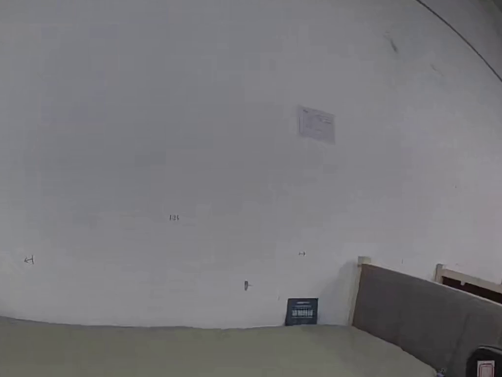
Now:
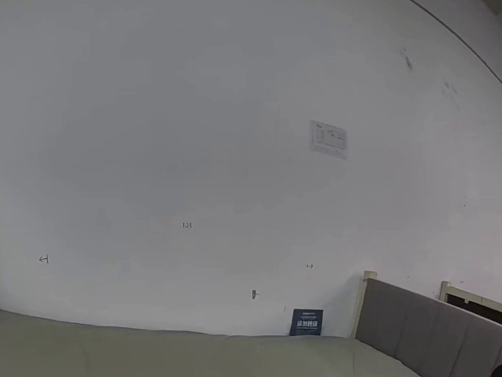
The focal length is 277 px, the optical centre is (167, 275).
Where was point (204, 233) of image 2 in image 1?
[192, 225]
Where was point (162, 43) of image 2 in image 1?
[141, 34]
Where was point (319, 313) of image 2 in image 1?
[314, 301]
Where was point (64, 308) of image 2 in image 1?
[53, 309]
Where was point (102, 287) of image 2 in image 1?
[90, 286]
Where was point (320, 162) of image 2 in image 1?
[308, 148]
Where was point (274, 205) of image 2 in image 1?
[263, 194]
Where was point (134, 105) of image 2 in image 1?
[115, 97]
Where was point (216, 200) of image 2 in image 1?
[204, 191]
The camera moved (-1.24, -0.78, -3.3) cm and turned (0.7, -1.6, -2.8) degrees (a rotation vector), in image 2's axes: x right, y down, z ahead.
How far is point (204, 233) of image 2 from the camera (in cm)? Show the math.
Same point in image 1: (192, 225)
Lens distortion: small
Without the rotation = (192, 225) rotated by (-0.7, 1.6, 2.8) degrees = (202, 230)
Shift in y = 230 - 233 = -3 px, too small to triangulate
Depth ≈ 118.1 cm
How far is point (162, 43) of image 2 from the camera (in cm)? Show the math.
Same point in image 1: (141, 34)
Lens distortion: too large to triangulate
Depth ≈ 100.6 cm
